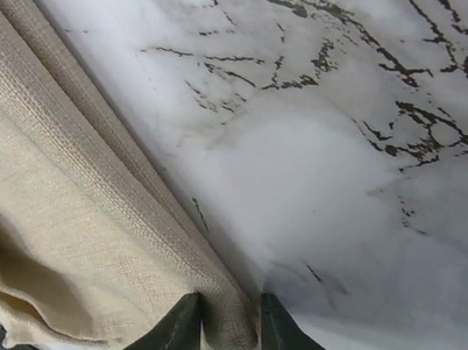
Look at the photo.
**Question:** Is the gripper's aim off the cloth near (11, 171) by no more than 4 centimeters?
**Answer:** no

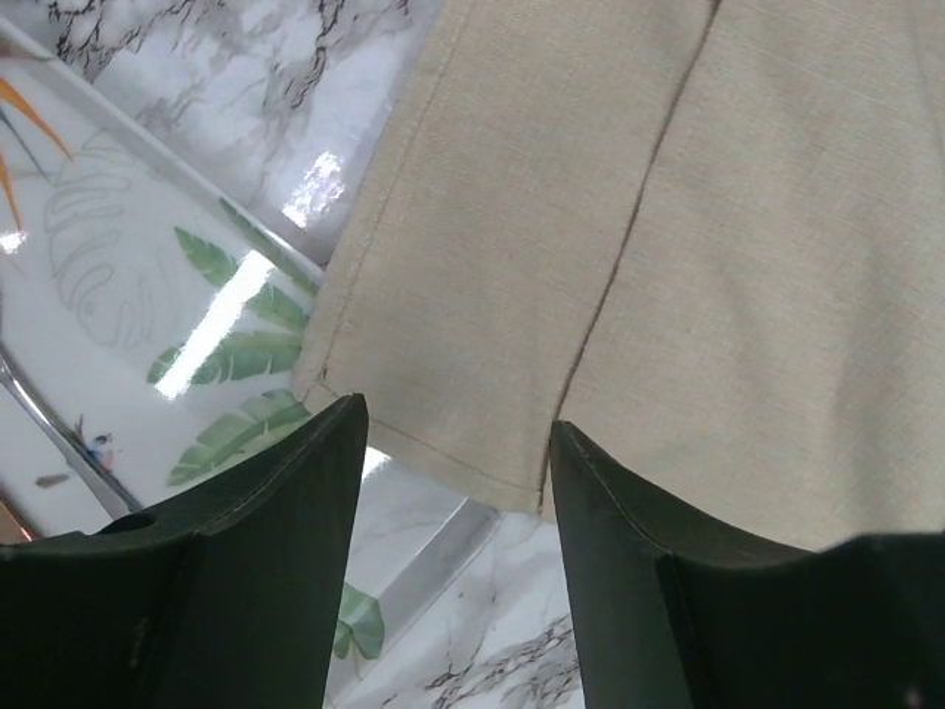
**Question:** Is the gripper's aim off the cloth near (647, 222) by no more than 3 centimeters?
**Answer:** no

